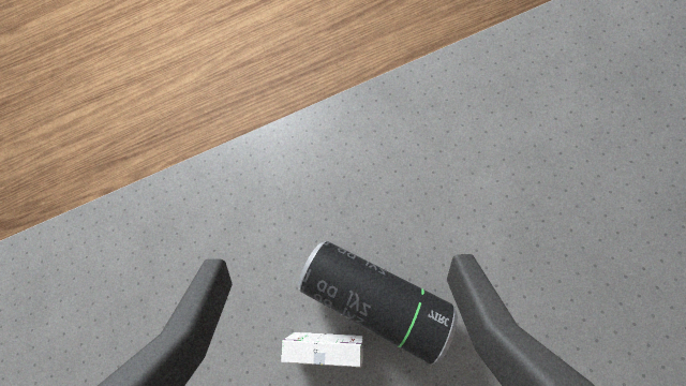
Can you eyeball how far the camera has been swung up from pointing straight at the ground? 17°.
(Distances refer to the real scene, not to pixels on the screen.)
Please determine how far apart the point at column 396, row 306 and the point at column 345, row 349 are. 5.7 centimeters.
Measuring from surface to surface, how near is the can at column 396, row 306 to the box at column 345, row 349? 1.1 centimeters.
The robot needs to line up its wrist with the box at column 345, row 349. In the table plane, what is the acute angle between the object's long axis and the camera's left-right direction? 1°.
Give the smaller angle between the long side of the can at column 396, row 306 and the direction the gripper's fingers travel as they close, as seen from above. 28°.
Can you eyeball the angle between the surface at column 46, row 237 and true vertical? 90°.
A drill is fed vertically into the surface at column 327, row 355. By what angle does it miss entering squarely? 0°.
